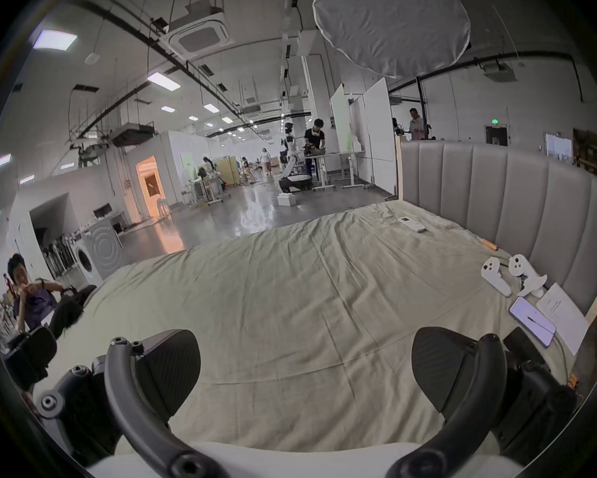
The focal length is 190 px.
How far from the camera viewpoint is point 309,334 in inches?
14.91

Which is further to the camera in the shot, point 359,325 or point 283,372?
point 359,325

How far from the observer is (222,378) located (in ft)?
0.98

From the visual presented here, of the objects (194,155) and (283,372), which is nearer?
(283,372)

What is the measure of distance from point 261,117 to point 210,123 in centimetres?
205.9

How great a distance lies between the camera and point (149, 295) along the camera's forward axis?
23.57 inches

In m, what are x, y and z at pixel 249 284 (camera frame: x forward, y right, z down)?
(0.589, -0.157, 0.144)

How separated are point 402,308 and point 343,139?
4.04 meters

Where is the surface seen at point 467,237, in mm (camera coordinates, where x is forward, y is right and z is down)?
(530, 637, -6)

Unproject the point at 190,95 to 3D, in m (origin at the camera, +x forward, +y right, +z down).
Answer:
(4.794, -3.909, -5.072)

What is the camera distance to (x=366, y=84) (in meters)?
4.94

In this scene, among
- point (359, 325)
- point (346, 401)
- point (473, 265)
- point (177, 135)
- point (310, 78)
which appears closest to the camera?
point (346, 401)

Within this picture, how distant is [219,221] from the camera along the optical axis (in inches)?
135.24

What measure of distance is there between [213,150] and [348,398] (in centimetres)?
804.5

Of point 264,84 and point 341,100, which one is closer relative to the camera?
point 341,100

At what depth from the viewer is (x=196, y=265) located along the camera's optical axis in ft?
2.55

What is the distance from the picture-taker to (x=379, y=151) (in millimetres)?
2730

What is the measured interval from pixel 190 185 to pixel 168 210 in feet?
3.76

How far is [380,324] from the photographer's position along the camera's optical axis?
0.36 m

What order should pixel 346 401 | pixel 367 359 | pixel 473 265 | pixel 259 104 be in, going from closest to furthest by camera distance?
pixel 346 401, pixel 367 359, pixel 473 265, pixel 259 104

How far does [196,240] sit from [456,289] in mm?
3083

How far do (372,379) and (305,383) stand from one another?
118 millimetres

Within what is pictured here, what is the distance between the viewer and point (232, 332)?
1.356ft
